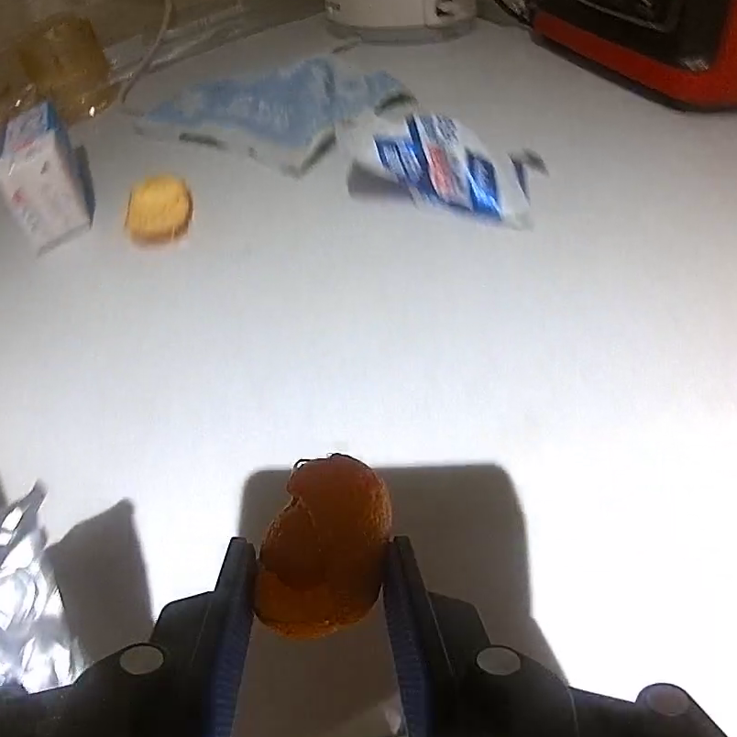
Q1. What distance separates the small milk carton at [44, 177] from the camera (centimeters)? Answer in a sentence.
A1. The small milk carton at [44, 177] sits 28.5 cm from the camera.

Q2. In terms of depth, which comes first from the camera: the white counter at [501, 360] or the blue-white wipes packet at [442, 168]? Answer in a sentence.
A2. Weighing the white counter at [501, 360] against the blue-white wipes packet at [442, 168] for camera distance, the nearer is the white counter.

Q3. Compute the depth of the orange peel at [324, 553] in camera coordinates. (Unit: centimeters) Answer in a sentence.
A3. The estimated depth of the orange peel at [324, 553] from the camera is 11.1 cm.

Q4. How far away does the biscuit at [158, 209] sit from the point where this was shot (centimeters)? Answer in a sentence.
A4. From the lens, the biscuit at [158, 209] is about 30.4 cm away.

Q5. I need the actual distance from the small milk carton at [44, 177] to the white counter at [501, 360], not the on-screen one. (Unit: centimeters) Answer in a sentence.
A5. The vector from the small milk carton at [44, 177] to the white counter at [501, 360] has a length of 27.2 cm.

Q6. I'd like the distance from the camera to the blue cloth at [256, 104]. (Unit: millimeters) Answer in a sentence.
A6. The estimated depth of the blue cloth at [256, 104] from the camera is 350 mm.

